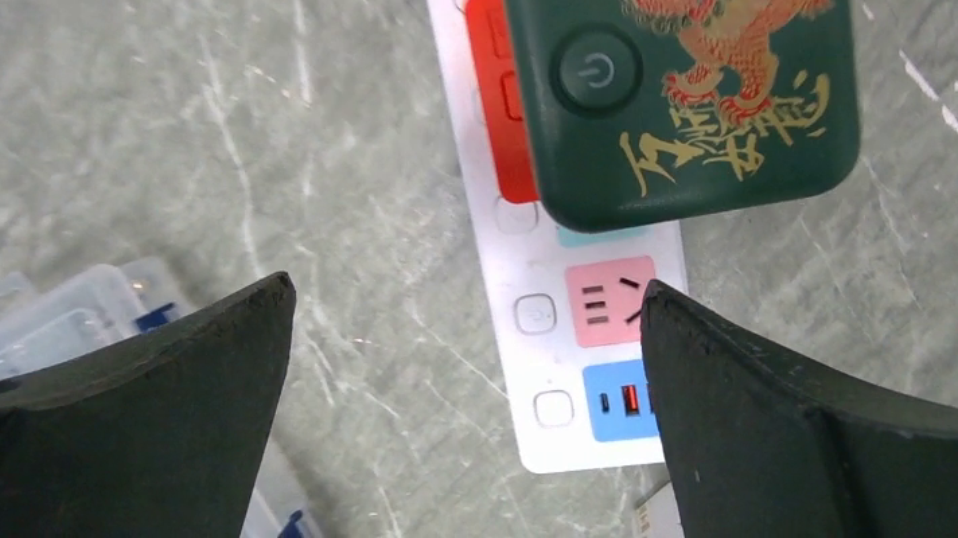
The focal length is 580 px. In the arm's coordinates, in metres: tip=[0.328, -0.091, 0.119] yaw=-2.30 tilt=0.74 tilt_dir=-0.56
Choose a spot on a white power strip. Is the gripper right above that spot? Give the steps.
White power strip: at (561, 288)
Going straight down, the gripper lands at: (506, 230)
Error right in the picture ≈ 0.022 m
Error up in the picture ≈ -0.023 m
Picture right, in the arm's axes = (cos(yaw), sin(yaw)) = (cos(-2.30), sin(-2.30)) = (-0.666, -0.746)
Picture up, in the arm's axes = (-sin(yaw), cos(yaw)) = (0.746, -0.666)
Move = error right × picture right + error up × picture up = 0.022 × (-0.666, -0.746) + (-0.023) × (0.746, -0.666) = (-0.032, -0.001) m
Goal = tip + move = (0.328, -0.091) + (-0.032, -0.001) = (0.296, -0.092) m
Length of the move = √((-0.032)² + (-0.001)²) = 0.032 m
Lined up (within 0.02 m)? 0.032 ≥ 0.02, so no
